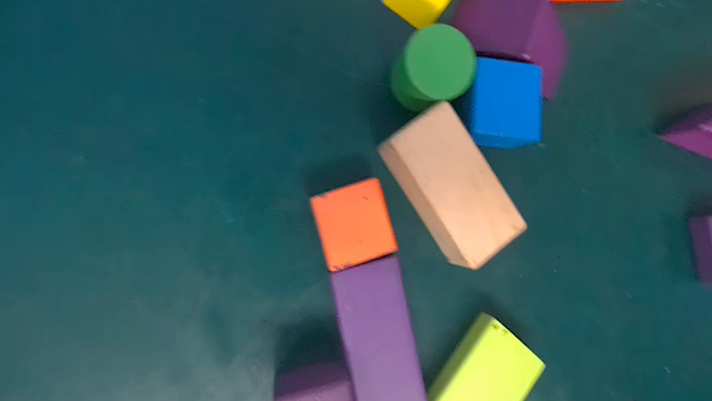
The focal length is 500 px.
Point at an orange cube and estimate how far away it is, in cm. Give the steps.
Pixel: (354, 223)
Edge pixels: (319, 234), (388, 215)
Size in the image = √((388 - 319)² + (234 - 215)²) = 72 px
Physical size ≈ 3.0 cm
Distance from the camera = focal length · physical size / size in the image = 500 · 3.0 / 72 = 20.8 cm
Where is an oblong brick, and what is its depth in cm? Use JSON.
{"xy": [378, 339], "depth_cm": 20.5}
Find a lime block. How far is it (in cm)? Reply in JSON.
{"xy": [476, 400], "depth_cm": 20.9}
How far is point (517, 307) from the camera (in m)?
0.231
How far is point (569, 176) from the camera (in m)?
0.241
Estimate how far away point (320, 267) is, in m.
0.220
